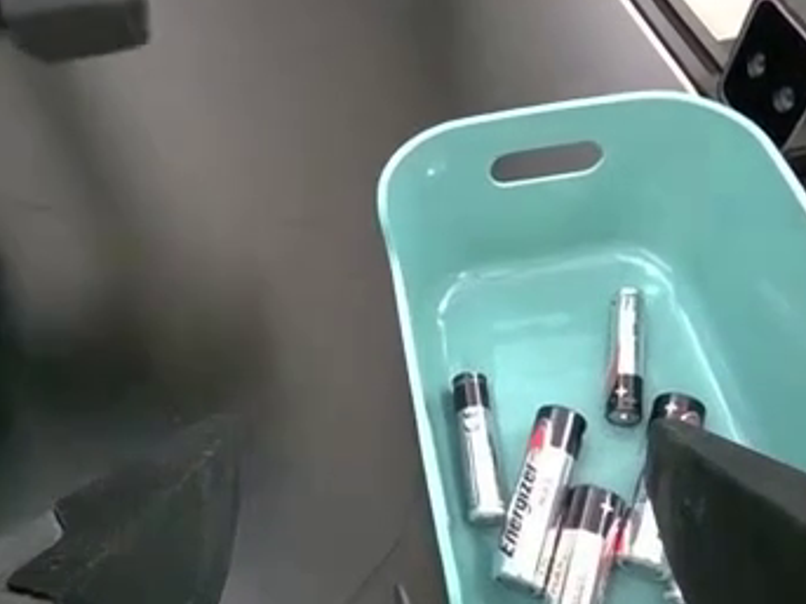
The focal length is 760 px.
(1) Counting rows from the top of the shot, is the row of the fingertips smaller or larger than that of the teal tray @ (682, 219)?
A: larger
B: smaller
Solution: A
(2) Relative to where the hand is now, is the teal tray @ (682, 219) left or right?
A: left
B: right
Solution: B
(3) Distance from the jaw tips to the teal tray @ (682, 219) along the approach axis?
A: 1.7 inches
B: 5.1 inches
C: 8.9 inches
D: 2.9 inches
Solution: B
